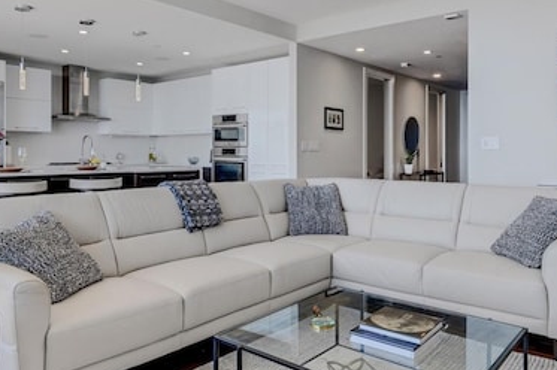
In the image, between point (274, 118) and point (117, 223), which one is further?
point (274, 118)

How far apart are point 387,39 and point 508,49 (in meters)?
1.58

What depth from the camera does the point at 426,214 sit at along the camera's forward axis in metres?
3.53

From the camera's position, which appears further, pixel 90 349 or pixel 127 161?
pixel 127 161

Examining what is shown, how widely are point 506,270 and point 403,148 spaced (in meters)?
5.43

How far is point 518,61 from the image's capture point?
433 cm

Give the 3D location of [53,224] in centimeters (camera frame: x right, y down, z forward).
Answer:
(-113, 19, 232)

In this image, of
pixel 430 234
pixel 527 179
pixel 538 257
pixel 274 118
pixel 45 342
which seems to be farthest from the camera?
pixel 274 118

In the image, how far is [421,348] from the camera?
182 centimetres

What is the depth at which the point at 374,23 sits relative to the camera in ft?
16.8

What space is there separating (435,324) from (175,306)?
1169 mm

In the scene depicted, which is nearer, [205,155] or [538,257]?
[538,257]

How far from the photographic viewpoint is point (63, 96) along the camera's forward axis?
270 inches

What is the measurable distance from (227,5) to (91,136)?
382 cm

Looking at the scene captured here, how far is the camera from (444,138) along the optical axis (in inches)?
373

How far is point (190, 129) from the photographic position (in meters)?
7.32

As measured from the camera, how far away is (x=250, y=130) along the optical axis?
6.28 metres

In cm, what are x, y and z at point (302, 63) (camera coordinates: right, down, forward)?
(31, -158, 589)

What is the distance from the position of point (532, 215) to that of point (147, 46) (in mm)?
4785

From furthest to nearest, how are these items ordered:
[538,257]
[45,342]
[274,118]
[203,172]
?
1. [203,172]
2. [274,118]
3. [538,257]
4. [45,342]

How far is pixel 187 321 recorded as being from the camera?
233cm

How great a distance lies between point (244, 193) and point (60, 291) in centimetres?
167

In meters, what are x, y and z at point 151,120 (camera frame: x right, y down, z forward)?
(-2.20, -1.14, 7.93)
